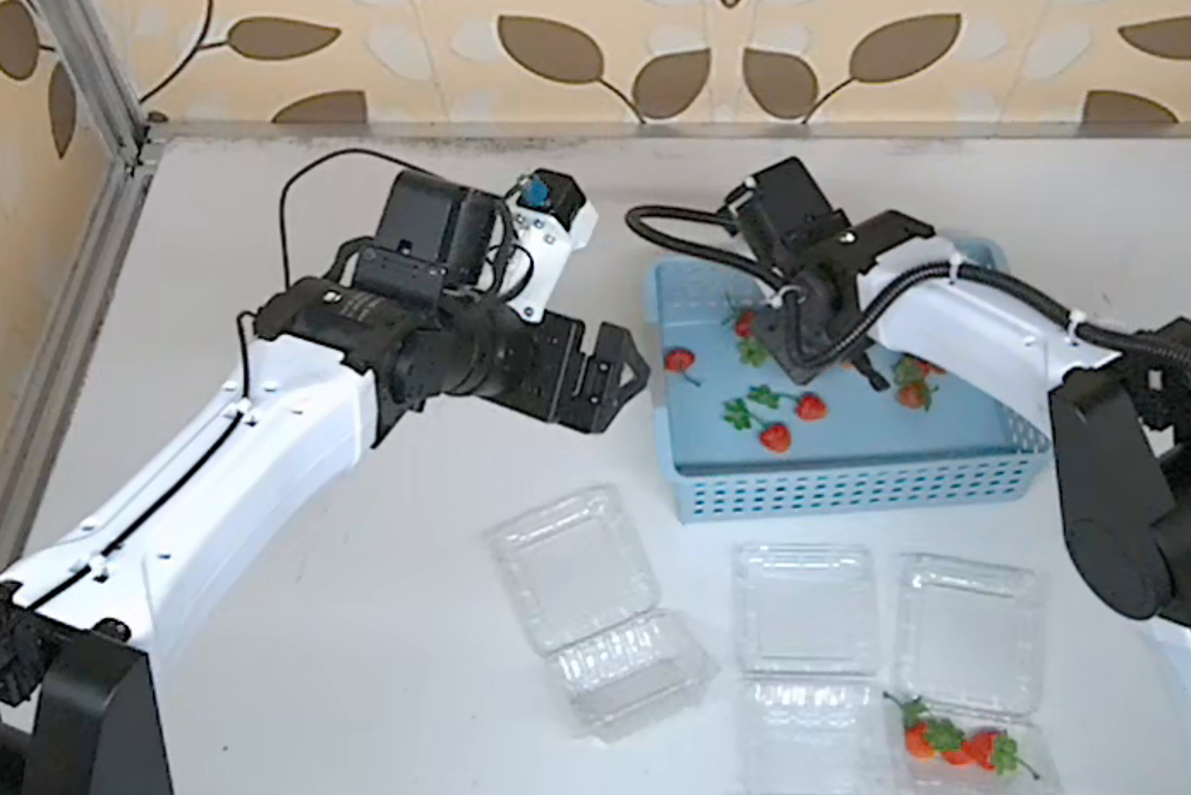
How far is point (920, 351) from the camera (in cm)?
74.5
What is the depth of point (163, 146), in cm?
125.4
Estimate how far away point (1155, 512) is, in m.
0.609
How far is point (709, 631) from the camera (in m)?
0.915
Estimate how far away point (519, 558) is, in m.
0.949
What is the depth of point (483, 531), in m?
0.954
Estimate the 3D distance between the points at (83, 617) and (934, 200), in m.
0.939
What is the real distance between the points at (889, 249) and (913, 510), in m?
0.265
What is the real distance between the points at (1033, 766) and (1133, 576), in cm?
28.3
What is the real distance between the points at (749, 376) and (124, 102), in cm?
68.1
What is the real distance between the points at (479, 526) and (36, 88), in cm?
58.7
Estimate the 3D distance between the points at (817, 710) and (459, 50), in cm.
67.6
